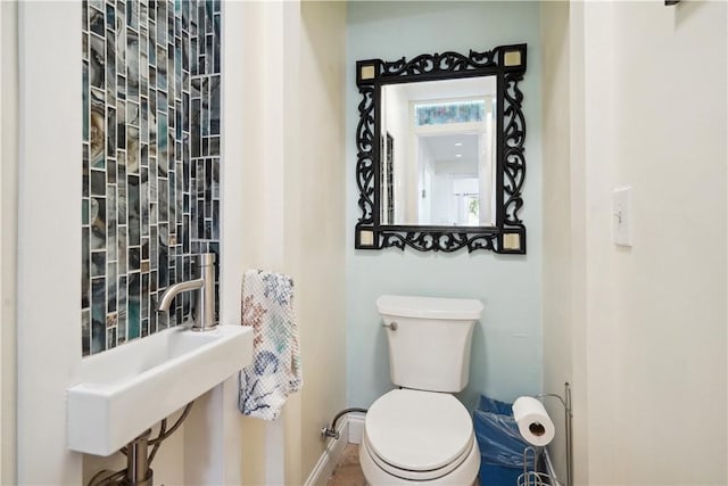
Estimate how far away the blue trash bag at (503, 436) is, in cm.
148.2
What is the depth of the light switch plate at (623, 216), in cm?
89.5
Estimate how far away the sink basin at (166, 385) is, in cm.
70.4
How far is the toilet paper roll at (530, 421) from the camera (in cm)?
117.8
